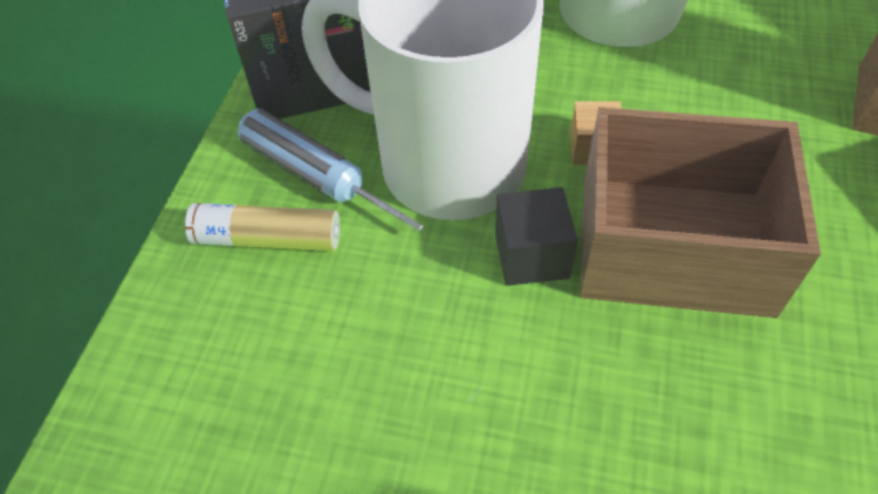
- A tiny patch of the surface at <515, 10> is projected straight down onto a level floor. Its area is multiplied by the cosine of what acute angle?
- 90 degrees.
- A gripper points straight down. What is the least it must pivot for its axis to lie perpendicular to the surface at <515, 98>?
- 90 degrees.
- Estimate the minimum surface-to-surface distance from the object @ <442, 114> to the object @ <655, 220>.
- 28 mm.
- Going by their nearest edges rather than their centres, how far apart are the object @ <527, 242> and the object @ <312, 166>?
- 32 mm.
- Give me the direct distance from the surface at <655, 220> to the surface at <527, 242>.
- 71 mm.
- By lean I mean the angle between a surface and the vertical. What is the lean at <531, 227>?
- 90 degrees.
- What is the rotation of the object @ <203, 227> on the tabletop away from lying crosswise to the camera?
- 5 degrees.
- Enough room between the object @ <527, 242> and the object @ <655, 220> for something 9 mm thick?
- No.
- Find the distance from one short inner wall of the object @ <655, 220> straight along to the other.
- 73 mm.
